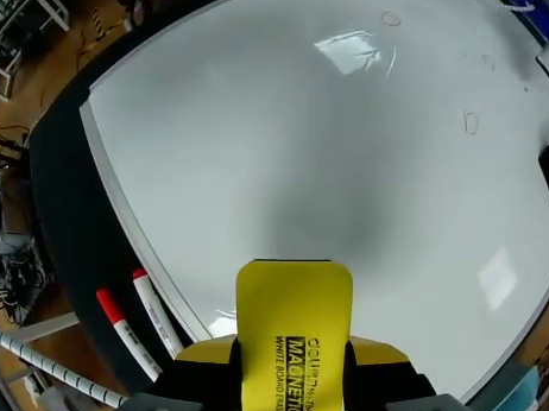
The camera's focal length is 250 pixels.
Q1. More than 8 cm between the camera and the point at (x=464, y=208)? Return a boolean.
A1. true

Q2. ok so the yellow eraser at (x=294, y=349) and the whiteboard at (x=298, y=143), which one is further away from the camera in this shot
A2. the whiteboard

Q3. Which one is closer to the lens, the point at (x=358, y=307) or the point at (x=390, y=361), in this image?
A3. the point at (x=390, y=361)

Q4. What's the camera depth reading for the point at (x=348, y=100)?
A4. 21.3 cm

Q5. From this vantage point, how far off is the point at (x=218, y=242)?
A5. 19.8 cm

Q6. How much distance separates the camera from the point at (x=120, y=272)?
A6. 20.2 cm

